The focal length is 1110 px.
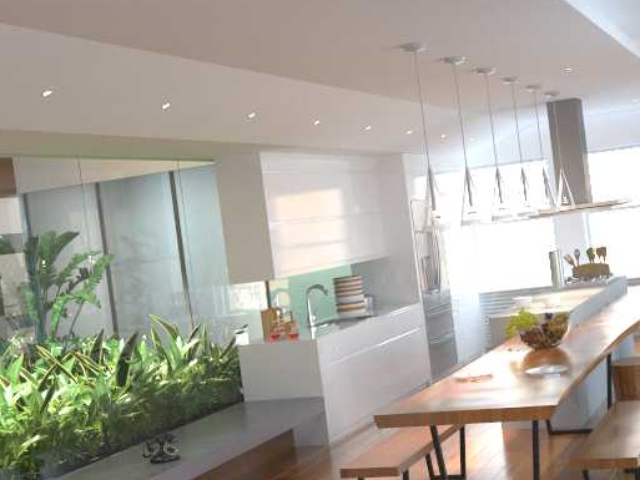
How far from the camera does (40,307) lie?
652cm

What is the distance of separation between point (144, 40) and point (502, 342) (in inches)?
161

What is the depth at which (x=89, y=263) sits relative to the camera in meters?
7.00

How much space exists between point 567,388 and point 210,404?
3.51 metres

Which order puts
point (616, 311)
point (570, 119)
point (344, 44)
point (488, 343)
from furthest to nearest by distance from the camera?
point (488, 343) > point (570, 119) > point (616, 311) > point (344, 44)

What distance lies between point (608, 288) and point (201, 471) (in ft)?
14.3

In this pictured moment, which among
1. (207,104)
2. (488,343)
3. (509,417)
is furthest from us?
(488,343)

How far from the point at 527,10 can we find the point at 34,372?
11.2 feet

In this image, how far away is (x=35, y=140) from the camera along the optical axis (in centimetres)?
591

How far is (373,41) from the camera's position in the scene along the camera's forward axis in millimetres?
5585

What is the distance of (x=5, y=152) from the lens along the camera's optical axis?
637cm

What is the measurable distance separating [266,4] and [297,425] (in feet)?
15.3

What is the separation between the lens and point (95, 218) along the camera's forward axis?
7.12 meters

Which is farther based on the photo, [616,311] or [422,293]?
[422,293]

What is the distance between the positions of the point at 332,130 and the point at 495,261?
5233 millimetres

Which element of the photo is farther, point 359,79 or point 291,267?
point 291,267

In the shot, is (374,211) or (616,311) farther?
(374,211)

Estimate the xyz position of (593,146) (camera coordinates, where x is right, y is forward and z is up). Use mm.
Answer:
(3106, 12441, 1064)

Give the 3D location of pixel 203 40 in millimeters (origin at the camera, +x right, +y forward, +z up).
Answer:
(-520, 5027, 898)

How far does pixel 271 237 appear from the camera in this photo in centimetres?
847

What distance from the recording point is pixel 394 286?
1072 cm

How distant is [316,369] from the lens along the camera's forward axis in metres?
8.36

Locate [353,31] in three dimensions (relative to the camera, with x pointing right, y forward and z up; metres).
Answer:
(0.16, 5.23, 0.98)
